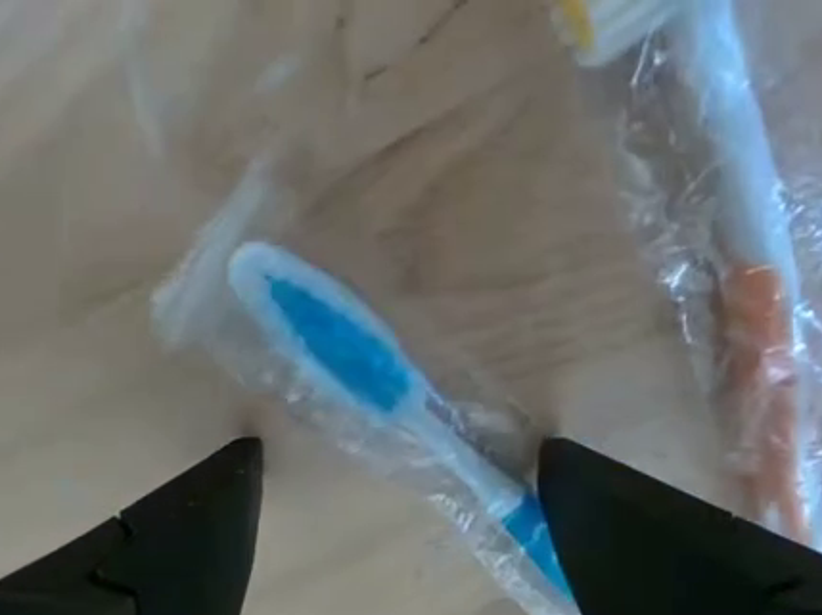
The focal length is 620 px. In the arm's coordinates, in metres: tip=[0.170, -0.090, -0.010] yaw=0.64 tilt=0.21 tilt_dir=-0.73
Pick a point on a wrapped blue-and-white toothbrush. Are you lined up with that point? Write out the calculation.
Wrapped blue-and-white toothbrush: pixel (343, 364)
Spot straight below the gripper: (393, 443)
Offset right in the picture ≈ -0.008 m
Offset up in the picture ≈ 0.017 m
Picture right, in the arm's axes = (cos(yaw), sin(yaw)) = (cos(0.64), sin(0.64)) = (0.802, 0.597)
Picture up, in the arm's axes = (-sin(yaw), cos(yaw)) = (-0.597, 0.802)
Move = offset right * picture right + offset up * picture up = -0.008 * (0.802, 0.597) + 0.017 * (-0.597, 0.802) = (-0.017, 0.009) m
Target = tip + move = (0.170, -0.090) + (-0.017, 0.009) = (0.153, -0.081) m
Length of the move = sqrt((-0.017)^2 + 0.009^2) = 0.019 m
Lined up (within 0.02 m)? 0.019 < 0.02, so yes
